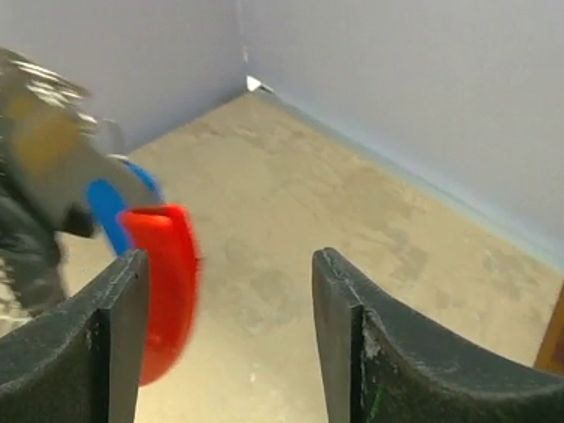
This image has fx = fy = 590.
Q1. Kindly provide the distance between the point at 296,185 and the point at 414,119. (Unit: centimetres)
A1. 17.3 cm

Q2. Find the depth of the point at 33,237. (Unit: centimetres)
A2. 19.6 cm

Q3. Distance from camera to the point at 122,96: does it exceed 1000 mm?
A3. No

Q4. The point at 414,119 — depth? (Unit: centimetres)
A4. 76.2 cm

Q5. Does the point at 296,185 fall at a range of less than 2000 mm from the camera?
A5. Yes

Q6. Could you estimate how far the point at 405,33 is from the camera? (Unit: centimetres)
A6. 70.6 cm

